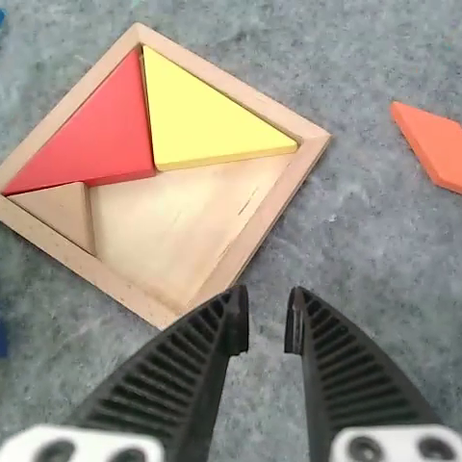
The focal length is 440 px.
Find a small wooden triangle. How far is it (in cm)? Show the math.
Location: (64, 212)
Endpoints: (50, 226), (80, 182)
Size in the image = √((80 − 50)² + (226 − 182)²) = 53 px
True size ≈ 2.4 cm
Distance = focal length × true size ÷ size in the image = 440 × 2.4 ÷ 53 = 19.9 cm
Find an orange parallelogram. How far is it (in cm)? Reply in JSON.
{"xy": [448, 153], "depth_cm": 22.0}
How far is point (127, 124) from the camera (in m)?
0.214
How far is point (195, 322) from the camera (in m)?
0.112
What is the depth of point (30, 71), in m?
0.234
